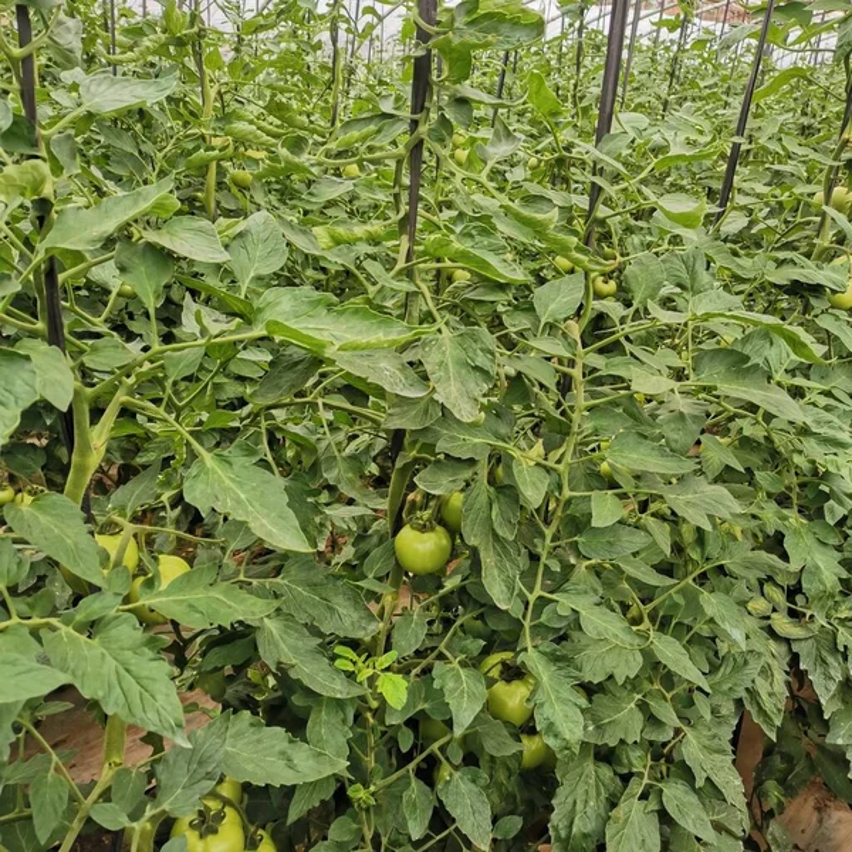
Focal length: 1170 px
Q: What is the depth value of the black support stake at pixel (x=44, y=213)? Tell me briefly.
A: Looks like 167 centimeters.
